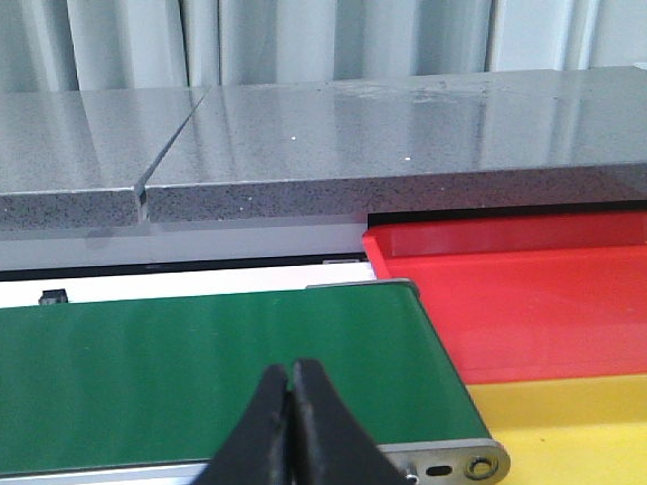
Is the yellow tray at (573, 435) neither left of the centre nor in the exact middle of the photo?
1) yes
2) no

1

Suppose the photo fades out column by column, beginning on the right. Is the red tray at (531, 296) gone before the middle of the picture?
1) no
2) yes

2

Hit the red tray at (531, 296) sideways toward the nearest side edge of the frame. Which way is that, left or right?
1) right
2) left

1

